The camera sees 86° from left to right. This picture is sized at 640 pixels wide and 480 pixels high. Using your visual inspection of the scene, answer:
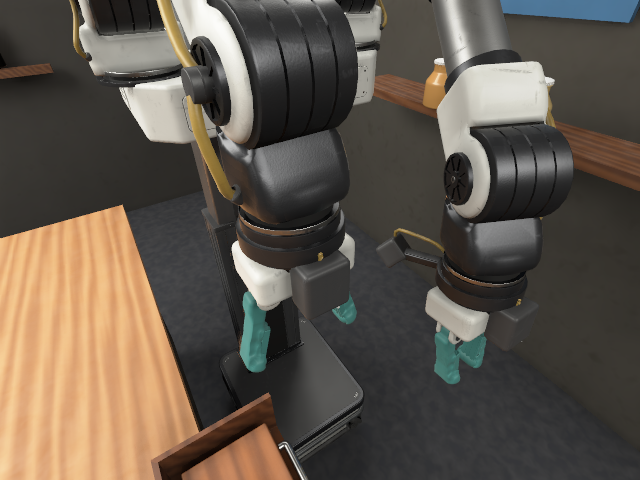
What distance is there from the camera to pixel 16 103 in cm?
197.7

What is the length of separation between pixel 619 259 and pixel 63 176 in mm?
2952

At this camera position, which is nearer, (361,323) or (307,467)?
(307,467)

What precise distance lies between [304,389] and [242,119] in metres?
1.227

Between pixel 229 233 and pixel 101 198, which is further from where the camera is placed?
pixel 101 198

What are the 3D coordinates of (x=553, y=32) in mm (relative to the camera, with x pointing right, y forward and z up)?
(714, 1055, 635)

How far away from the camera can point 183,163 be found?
2.666m

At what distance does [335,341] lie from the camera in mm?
1675

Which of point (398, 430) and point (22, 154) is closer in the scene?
point (398, 430)

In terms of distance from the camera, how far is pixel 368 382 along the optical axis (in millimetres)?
1505

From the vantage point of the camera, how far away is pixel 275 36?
137 millimetres

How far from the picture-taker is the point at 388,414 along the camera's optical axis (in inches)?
54.93

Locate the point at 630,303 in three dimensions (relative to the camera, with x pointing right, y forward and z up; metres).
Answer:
(1.018, 1.130, -0.208)

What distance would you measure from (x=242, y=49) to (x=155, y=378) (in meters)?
0.725

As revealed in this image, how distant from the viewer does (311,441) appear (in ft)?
3.823

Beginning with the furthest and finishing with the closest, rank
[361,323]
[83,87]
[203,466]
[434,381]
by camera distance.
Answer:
[83,87] → [361,323] → [434,381] → [203,466]

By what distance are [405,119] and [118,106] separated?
1.842 m

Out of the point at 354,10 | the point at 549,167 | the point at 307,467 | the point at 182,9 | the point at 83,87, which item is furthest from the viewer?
the point at 83,87

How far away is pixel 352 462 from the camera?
1.261 metres

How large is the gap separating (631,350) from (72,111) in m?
3.003

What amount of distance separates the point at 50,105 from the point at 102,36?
215.9 cm

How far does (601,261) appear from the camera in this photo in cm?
116.1

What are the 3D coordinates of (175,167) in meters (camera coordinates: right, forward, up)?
(-1.110, 2.649, 0.557)
